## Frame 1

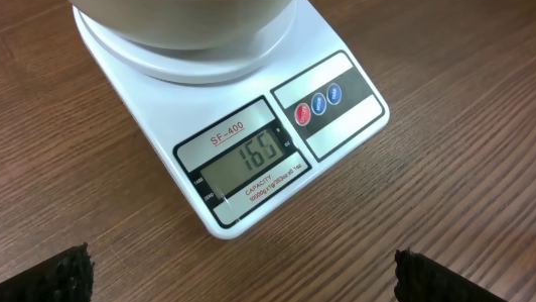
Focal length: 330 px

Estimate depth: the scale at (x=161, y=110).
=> About 189 millimeters
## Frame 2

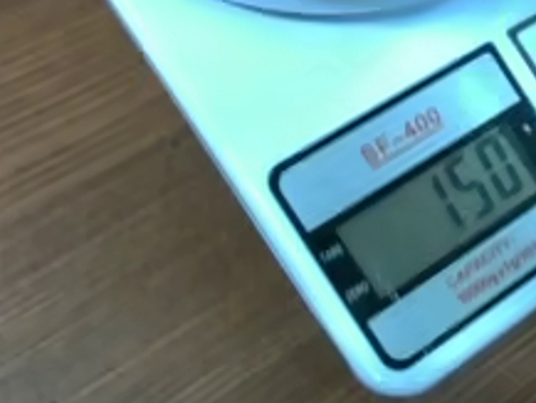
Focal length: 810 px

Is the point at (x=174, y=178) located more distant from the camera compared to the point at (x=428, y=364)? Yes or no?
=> Yes
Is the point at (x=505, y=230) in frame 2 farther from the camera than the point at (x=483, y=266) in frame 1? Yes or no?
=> No
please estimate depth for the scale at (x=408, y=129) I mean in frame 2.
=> About 195 millimeters
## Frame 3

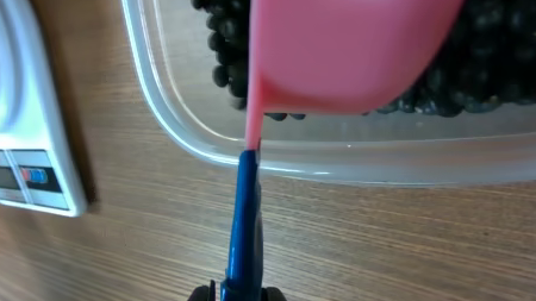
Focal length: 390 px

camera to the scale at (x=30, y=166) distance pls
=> About 315 millimeters
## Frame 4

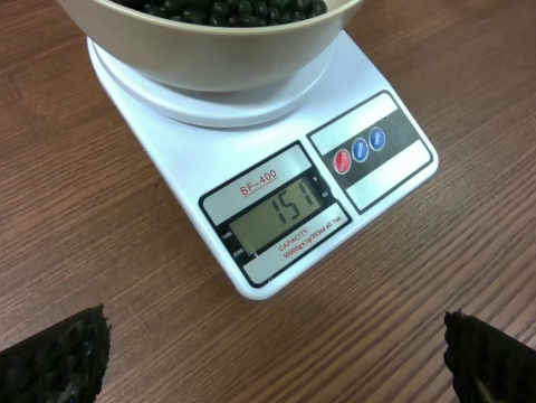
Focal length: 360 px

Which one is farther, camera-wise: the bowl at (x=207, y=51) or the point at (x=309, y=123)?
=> The point at (x=309, y=123)
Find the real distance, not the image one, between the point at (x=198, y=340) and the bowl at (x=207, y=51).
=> About 139 millimeters
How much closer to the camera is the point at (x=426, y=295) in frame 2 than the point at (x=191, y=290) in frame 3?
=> 95 millimeters
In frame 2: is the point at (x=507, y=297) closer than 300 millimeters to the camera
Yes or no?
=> Yes
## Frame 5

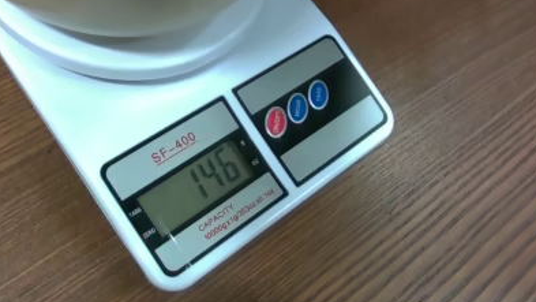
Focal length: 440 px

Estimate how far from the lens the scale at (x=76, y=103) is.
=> About 185 millimeters
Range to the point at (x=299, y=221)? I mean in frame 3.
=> About 217 millimeters
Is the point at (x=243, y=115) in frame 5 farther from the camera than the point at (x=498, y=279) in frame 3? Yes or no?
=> Yes
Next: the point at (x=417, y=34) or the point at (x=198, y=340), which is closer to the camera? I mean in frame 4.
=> The point at (x=198, y=340)
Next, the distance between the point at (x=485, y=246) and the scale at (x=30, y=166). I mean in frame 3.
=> About 331 millimeters
